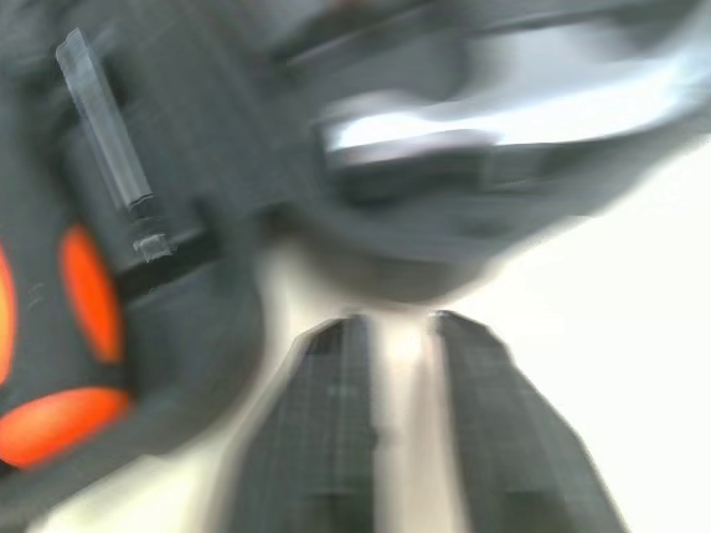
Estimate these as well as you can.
Operator: Is the distance from the camera to point column 166, row 424 greater than the distance to point column 493, row 281? True or false?
Robot: false
Operator: Estimate the true distance between point column 70, row 244 and point column 614, row 299. Roughly is fine.
Robot: Roughly 5 in in a straight line.
Operator: Along the viewing direction, how far away is point column 148, row 156? Roughly is fine.
Robot: Approximately 4 in.
Operator: distance from camera to point column 70, row 244? Roughly is fine.
Robot: The depth is 4 in.
Operator: Has point column 556, row 52 got more than 2.1 in of space between it and the camera? True or false?
Robot: true
